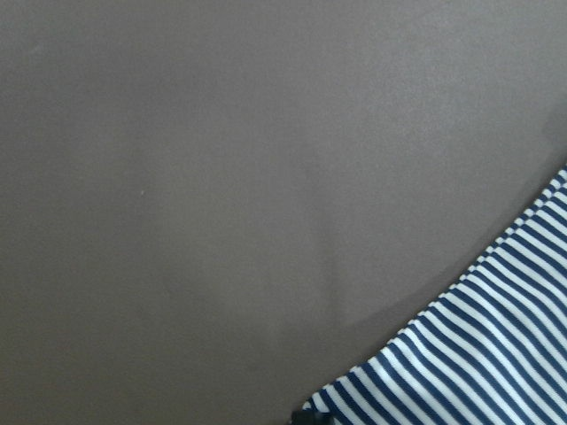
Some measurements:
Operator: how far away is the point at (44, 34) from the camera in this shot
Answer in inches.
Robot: 7.2 in
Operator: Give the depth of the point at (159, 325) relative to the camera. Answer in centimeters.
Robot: 16.6 cm
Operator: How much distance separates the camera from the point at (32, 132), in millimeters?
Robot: 175 mm
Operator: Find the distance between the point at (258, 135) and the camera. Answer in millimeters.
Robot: 184 mm
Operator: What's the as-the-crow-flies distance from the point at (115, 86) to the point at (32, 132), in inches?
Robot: 1.6 in
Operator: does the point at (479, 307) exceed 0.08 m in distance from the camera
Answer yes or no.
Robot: Yes
